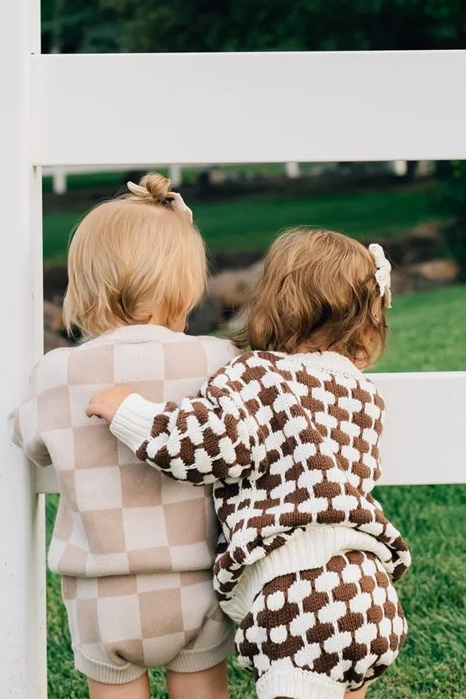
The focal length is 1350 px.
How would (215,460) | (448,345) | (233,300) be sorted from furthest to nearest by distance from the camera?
(233,300)
(448,345)
(215,460)

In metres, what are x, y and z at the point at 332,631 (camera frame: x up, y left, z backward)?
(-0.39, -0.14, -1.92)

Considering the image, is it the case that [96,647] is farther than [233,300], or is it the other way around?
[233,300]

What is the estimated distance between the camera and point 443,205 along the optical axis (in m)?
12.0

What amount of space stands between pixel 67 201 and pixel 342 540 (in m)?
20.0

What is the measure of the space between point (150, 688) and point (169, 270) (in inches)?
37.1

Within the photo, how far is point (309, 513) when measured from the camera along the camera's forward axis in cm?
192

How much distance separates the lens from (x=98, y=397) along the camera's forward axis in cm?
195

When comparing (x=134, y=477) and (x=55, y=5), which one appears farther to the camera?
(x=55, y=5)

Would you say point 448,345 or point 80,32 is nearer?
point 448,345

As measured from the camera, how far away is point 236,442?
1.90m

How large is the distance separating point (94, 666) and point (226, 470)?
383 mm

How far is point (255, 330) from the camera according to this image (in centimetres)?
207

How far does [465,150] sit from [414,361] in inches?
163

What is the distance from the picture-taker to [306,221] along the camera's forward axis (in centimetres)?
1666

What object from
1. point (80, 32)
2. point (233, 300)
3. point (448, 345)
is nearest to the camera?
point (448, 345)

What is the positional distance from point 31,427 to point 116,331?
19cm

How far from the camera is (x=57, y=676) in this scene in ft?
9.20

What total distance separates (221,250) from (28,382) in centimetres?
1274

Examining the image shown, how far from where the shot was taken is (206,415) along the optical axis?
190 centimetres

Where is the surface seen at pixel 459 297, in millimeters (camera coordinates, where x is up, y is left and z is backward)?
(376, -1638, -9737)

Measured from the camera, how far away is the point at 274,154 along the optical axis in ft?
6.42

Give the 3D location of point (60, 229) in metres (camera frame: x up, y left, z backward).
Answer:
(1.56, 2.23, -17.59)
